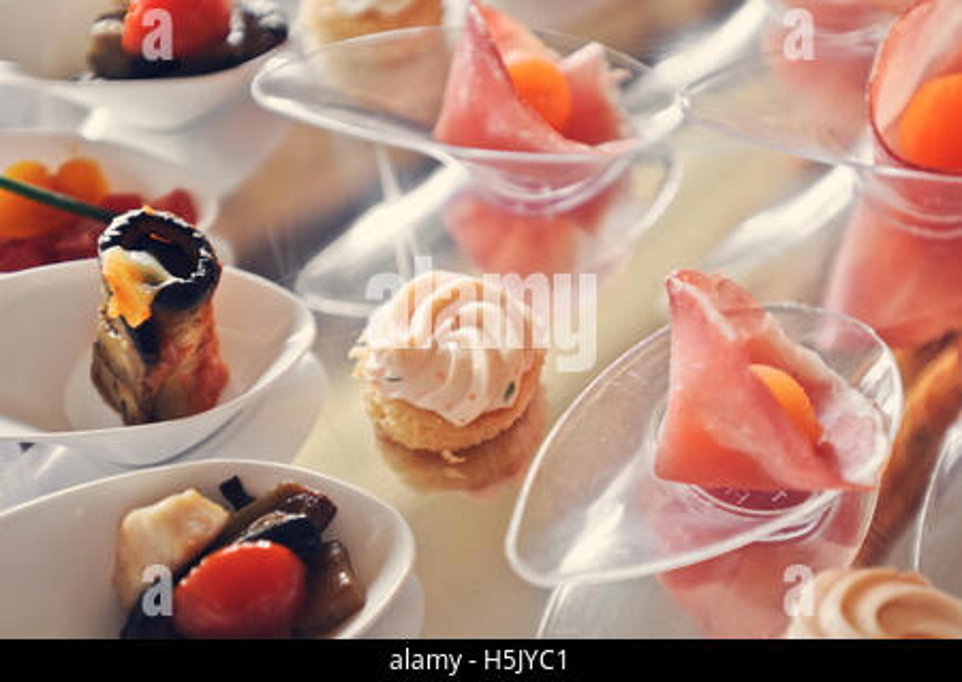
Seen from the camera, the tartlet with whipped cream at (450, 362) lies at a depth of 0.390 meters.
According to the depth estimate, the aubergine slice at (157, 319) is 0.384 meters from the camera.
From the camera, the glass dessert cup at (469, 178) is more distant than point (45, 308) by 0.078 meters.
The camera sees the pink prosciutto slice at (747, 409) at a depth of 0.370 meters.
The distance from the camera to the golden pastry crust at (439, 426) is 0.396 meters.
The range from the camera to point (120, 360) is 0.394 meters.
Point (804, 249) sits 0.461 meters from the camera.
